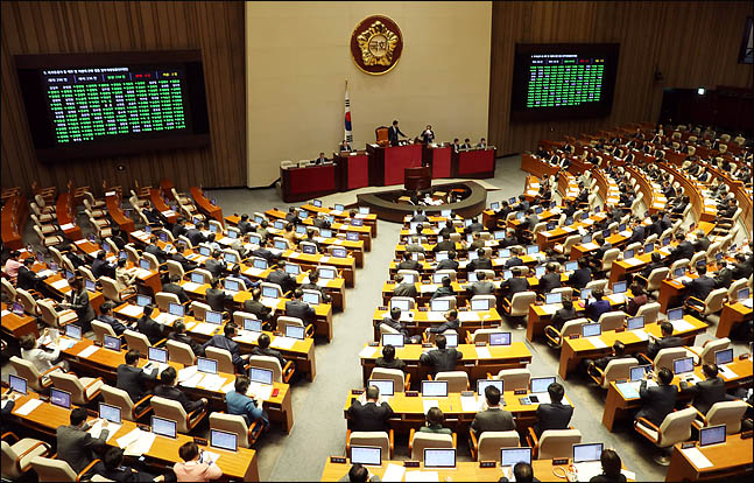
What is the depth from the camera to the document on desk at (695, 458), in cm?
542.2
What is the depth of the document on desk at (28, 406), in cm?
639.8
